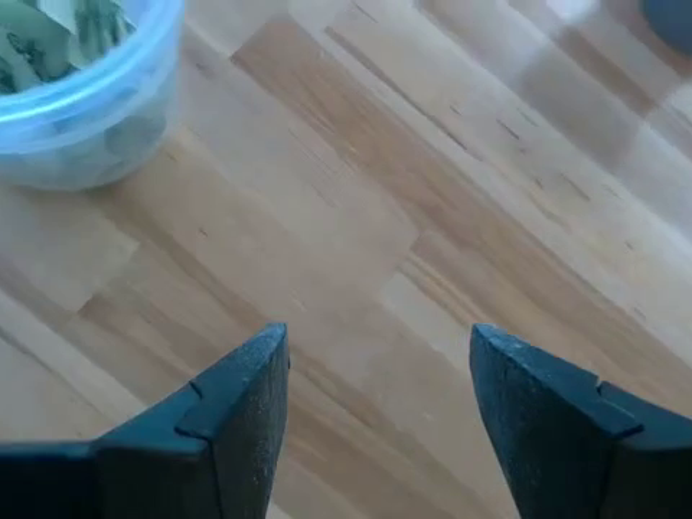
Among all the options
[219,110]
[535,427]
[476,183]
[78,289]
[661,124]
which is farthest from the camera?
[661,124]

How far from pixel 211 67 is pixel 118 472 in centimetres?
20.2

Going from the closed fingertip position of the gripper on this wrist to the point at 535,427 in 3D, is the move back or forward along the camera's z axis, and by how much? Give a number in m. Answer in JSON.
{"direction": "back", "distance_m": 0.032}

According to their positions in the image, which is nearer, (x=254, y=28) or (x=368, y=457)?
(x=368, y=457)

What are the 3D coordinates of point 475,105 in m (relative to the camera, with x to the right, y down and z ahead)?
(0.065, -0.077, 0.235)

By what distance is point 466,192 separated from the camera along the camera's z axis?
0.224 m

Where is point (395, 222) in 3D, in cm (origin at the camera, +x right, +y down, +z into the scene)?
(2.2, -1.7, 21.2)

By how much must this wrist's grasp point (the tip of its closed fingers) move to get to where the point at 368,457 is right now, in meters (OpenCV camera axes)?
(-0.001, 0.061, 0.079)

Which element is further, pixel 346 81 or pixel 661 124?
pixel 661 124

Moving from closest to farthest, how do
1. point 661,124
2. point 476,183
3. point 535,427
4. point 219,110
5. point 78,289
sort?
1. point 535,427
2. point 78,289
3. point 219,110
4. point 476,183
5. point 661,124

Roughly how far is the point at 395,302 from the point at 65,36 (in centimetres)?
15.0

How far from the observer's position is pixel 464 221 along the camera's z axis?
22.0 cm

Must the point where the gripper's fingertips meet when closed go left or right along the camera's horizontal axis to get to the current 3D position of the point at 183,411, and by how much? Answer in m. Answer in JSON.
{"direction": "left", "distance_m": 0.032}

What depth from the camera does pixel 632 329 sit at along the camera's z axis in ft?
0.753

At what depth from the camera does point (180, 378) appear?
178 mm

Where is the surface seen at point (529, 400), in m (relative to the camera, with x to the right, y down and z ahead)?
(0.031, 0.024, 0.079)

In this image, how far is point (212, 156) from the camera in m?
0.199

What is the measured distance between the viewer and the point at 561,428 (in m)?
0.070

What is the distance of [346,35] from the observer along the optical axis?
0.744 ft

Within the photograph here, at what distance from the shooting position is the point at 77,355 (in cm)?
17.1

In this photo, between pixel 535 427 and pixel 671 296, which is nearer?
pixel 535 427

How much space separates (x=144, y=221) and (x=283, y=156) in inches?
2.53

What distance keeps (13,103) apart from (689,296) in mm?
294

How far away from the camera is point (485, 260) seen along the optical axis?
219mm

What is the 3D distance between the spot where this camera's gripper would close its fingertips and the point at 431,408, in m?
0.103

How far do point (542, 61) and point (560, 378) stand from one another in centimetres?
22.7

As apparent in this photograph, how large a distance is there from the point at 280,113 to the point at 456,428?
0.519 feet
